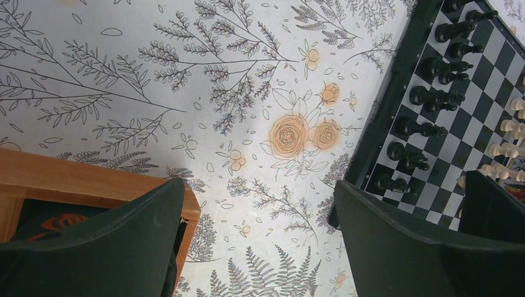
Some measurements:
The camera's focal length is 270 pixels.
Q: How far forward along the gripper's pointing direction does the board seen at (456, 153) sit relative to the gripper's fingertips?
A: 12.7 centimeters
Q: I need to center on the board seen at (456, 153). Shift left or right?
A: right
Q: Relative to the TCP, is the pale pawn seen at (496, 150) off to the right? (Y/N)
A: Y
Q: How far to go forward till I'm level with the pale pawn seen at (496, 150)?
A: 14.5 centimeters
